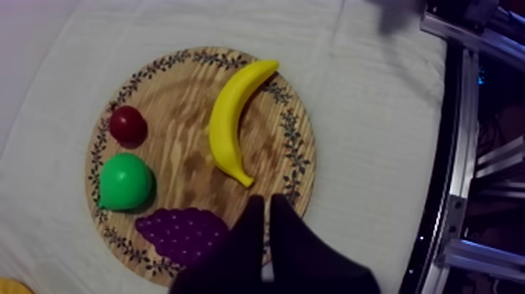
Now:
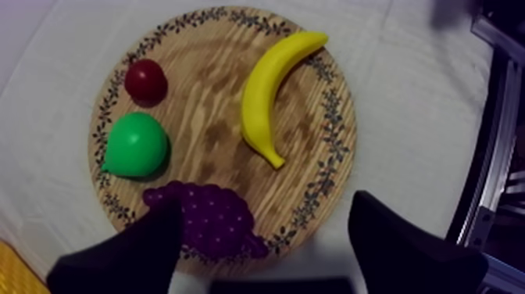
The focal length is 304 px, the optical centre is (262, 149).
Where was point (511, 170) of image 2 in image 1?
[478, 155]
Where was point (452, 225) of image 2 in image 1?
[424, 217]
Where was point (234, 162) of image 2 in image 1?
[211, 186]
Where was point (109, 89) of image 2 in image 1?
[98, 136]
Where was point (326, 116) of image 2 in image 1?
[285, 134]
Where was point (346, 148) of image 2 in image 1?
[307, 161]
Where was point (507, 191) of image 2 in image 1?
[477, 176]
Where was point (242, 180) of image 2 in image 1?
[220, 201]
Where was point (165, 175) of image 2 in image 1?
[153, 205]
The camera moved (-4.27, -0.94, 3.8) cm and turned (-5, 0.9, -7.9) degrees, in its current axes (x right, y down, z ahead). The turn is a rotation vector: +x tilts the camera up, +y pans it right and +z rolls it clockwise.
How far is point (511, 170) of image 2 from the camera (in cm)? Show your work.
Match in image 1: (478, 155)
Lens distortion: too large to triangulate
Depth by eye ≈ 28.8 cm
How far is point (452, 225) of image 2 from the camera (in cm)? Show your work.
Match in image 1: (424, 217)
Lens distortion: too large to triangulate
Depth by eye ≈ 29.0 cm
